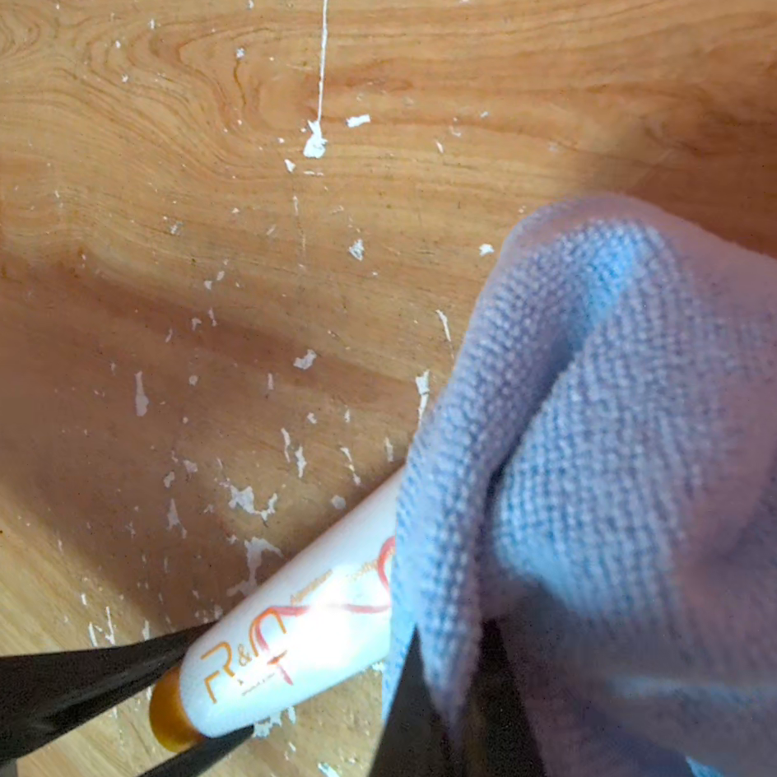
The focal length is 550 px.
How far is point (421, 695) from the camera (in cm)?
7.3
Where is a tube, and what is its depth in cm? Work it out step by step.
Location: (306, 630)
Endpoints: (262, 585), (342, 680)
Size in pixels = √((342 − 262)² + (680 − 585)²) = 124 px
Real size ≈ 3.7 cm
Distance = focal length × real size / size in pixels = 550 × 3.7 / 124 = 16.4 cm
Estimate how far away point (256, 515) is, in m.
0.219
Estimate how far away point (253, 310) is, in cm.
22.2
